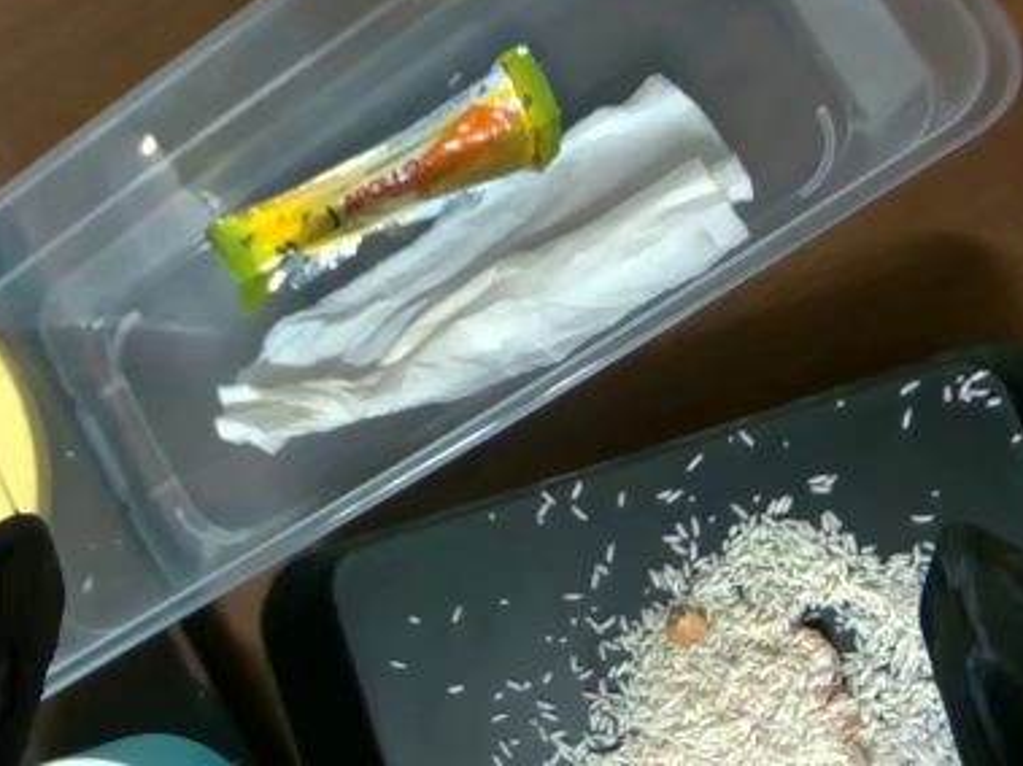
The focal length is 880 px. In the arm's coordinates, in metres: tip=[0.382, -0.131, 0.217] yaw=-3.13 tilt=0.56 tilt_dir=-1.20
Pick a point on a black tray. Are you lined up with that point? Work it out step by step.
Black tray: at (1008, 465)
Going straight down, the gripper lands at: (621, 428)
Error right in the image: about 0.126 m
Error up in the image: about -0.009 m
Image right, in the arm's axes = (cos(yaw), sin(yaw)) = (cos(-3.13), sin(-3.13)) = (-1.000, -0.012)
Image up, in the arm's axes = (-sin(yaw), cos(yaw)) = (0.012, -1.000)
Move = error right * image right + error up * image up = 0.126 * (-1.000, -0.012) + (-0.009) * (0.012, -1.000) = (-0.126, 0.007) m
Goal = tip + move = (0.382, -0.131) + (-0.126, 0.007) = (0.256, -0.124) m
Length of the move = sqrt((-0.126)^2 + 0.007^2) = 0.126 m
Lined up (within 0.02 m)? 0.126 >= 0.02, so no
